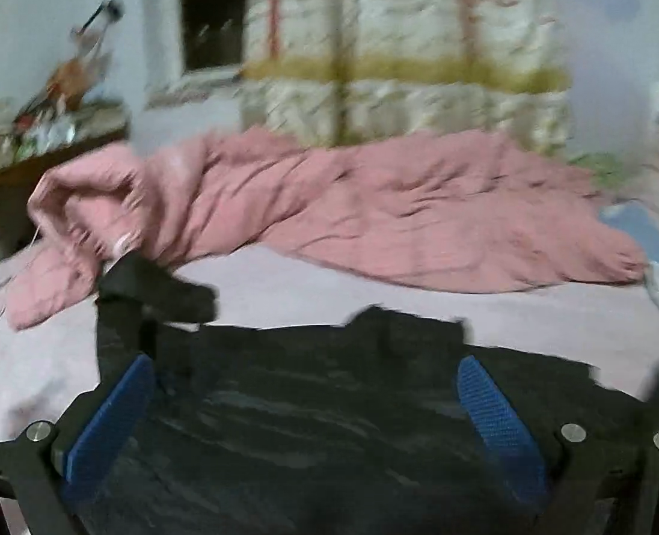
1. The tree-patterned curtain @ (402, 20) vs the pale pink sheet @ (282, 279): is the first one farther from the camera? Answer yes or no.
yes
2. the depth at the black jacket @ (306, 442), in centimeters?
34.4cm.
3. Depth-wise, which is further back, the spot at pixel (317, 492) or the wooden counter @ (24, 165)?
The wooden counter @ (24, 165) is farther.
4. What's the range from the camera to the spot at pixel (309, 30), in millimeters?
Around 1044mm.
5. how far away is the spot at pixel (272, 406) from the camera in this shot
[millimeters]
The spot at pixel (272, 406) sits about 395mm away.
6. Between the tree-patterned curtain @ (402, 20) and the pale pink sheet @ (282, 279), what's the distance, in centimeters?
Close to 93.6cm.
